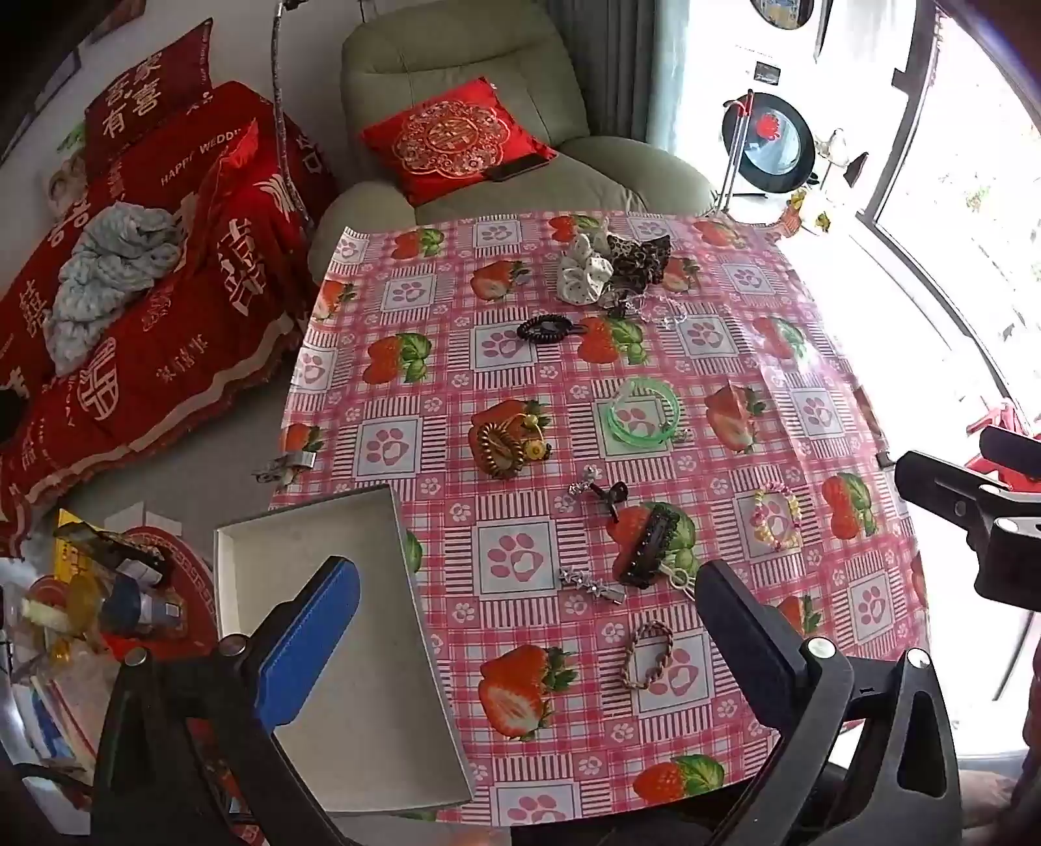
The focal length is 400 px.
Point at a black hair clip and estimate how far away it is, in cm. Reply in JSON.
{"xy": [544, 327], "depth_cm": 45.6}
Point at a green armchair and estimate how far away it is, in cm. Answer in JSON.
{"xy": [544, 101], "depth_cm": 92.1}
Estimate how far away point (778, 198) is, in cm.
171.2
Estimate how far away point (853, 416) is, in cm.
39.7
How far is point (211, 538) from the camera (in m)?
0.898
